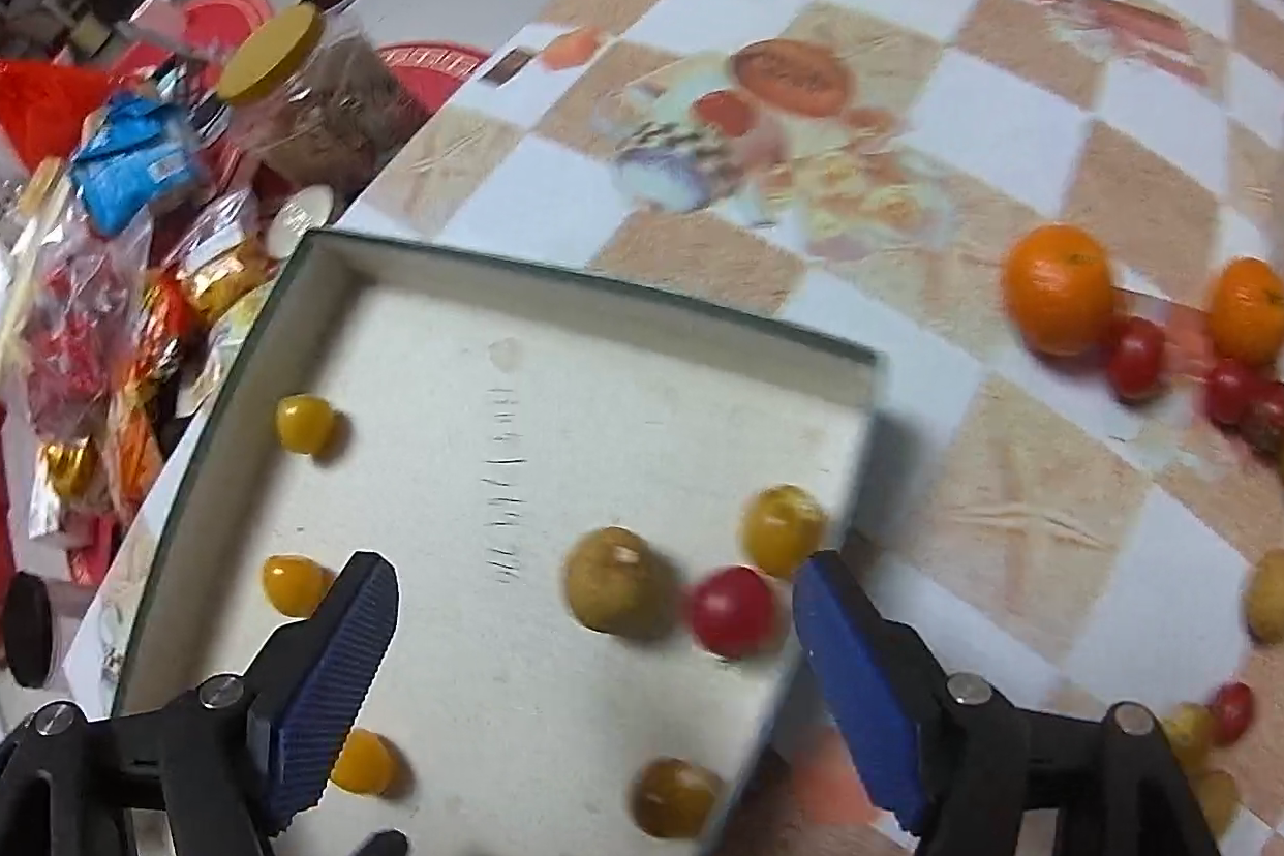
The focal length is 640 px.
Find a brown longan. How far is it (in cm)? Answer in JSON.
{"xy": [617, 583], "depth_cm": 15.5}
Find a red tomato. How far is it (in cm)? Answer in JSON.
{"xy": [734, 609], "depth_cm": 14.5}
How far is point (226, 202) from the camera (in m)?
0.53
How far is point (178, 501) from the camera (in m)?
0.20
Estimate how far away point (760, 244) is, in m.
0.20
